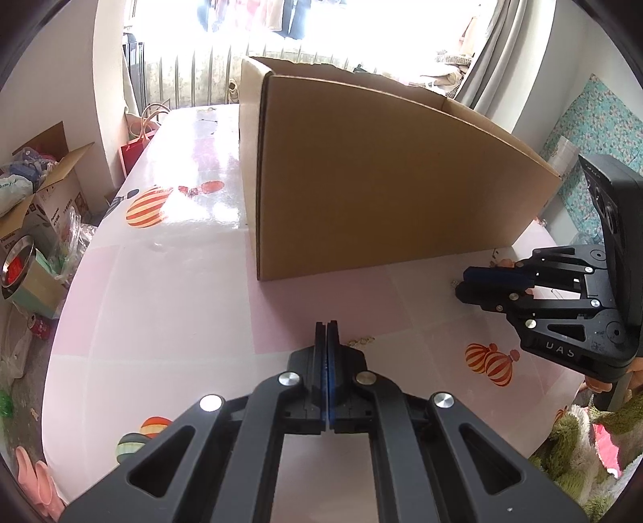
i need the depth for the point at (330,270)
=> Approx. 172 millimetres
Please tell me the depth of the point at (473,360) as seen from the camera.
=> Approx. 147 millimetres
Distance of the point at (356,148) from camera < 70 millimetres? (Y/N)
=> N
Tell me how far into the scene the point at (381,364) sits, measured from the camera.
=> Approx. 136 millimetres
Is the point at (506,368) more than 60 millimetres from where the picture was taken? (Y/N)
=> Y
I'd like the distance from the camera to the point at (217,325).
=> Approx. 133 millimetres
